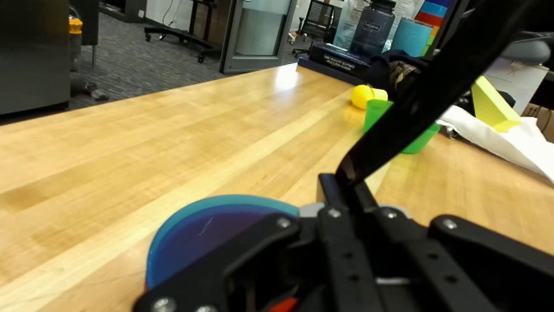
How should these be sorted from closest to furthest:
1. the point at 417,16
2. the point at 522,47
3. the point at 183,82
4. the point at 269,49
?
the point at 522,47 < the point at 417,16 < the point at 183,82 < the point at 269,49

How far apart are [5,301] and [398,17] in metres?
1.04

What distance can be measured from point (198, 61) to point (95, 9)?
5.295 ft

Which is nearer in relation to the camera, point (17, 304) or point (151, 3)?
point (17, 304)

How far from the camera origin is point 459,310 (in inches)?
2.87

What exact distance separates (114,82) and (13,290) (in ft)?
10.86

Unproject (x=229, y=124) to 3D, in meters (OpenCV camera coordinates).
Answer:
(-0.065, -0.043, 0.485)

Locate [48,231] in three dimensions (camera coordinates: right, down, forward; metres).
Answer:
(-0.158, 0.052, 0.244)

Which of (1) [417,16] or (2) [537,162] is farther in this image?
(1) [417,16]

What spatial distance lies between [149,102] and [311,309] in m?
0.45

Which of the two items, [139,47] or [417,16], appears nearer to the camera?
[417,16]

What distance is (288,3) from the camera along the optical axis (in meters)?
4.70

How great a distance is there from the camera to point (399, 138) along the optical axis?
116 mm

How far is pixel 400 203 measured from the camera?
0.41 meters

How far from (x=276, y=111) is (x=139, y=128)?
0.24m

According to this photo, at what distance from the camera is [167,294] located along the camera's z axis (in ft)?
0.28

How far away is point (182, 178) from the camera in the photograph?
1.126 feet

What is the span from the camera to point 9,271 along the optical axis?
0.690 feet

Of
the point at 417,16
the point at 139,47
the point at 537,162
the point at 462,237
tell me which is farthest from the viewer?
the point at 139,47

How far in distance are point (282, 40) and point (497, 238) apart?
4957 mm

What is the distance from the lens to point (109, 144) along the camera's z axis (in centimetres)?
36.3

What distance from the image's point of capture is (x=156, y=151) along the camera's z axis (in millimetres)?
374

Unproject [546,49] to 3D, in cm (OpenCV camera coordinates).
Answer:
(69.3, -27.5, 90.8)
